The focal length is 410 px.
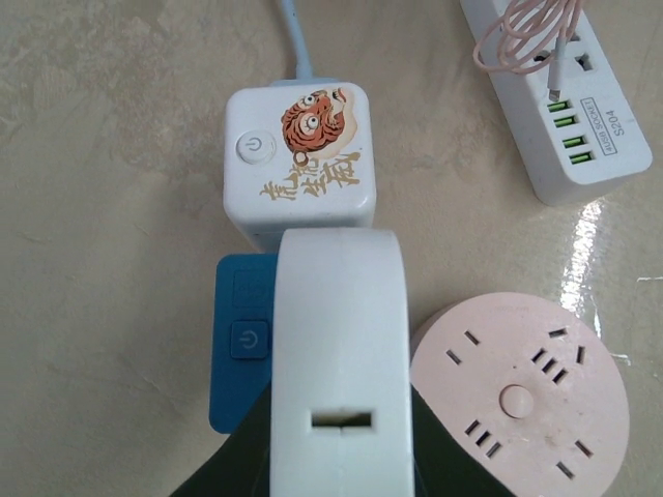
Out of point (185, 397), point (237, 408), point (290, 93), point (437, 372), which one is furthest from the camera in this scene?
point (185, 397)

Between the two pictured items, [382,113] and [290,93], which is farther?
[382,113]

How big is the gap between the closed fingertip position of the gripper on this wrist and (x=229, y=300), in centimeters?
5.7

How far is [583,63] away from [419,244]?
13.8cm

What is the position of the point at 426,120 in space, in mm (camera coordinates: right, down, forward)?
(57, -79, 247)

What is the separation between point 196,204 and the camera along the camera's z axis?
0.777 feet

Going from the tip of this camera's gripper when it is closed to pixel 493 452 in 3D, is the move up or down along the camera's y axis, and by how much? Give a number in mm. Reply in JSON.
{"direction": "down", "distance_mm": 55}

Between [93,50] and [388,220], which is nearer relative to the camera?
[388,220]

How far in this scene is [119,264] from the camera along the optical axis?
229 millimetres

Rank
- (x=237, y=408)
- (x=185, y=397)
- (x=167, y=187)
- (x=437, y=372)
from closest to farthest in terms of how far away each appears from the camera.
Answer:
(x=237, y=408) → (x=437, y=372) → (x=185, y=397) → (x=167, y=187)

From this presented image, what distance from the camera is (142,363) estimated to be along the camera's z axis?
8.47 inches

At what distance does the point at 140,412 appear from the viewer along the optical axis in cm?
20.9

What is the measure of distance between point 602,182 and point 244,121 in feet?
0.59

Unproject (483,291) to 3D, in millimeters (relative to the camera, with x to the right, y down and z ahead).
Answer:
(83, 23, 222)

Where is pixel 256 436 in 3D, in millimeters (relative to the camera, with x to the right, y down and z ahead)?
(-12, 29, 62)

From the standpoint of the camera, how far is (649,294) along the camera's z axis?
220 mm

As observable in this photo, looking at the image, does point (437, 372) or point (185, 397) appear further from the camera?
point (185, 397)

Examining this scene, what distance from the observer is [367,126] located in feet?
0.50

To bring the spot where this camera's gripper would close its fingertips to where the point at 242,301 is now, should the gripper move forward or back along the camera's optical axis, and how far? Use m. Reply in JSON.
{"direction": "forward", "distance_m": 0.040}

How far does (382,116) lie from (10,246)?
23.3 cm

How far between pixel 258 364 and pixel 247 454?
0.237ft

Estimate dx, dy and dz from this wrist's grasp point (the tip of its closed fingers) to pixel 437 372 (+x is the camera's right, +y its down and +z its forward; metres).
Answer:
(0.046, 0.022, 0.089)

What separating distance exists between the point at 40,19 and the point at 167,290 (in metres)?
0.21

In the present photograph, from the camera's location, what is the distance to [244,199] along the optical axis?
0.477 ft

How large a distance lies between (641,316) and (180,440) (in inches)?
9.97

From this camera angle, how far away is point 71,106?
0.25 metres

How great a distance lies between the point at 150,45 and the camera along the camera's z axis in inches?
10.42
